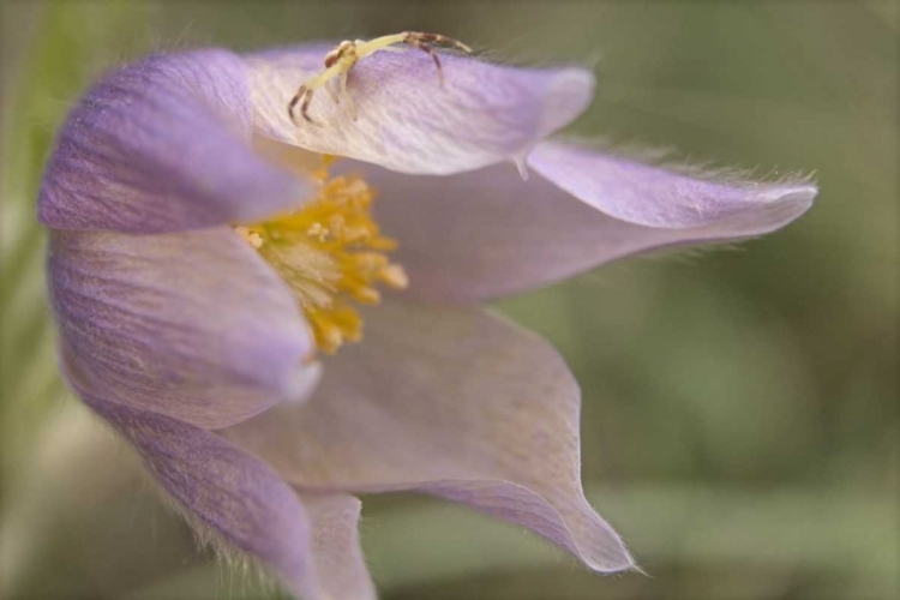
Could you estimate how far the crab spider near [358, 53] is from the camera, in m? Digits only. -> 0.10
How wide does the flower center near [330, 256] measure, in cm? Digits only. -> 1
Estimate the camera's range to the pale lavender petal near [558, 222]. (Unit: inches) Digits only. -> 5
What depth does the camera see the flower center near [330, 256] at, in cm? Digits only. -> 11
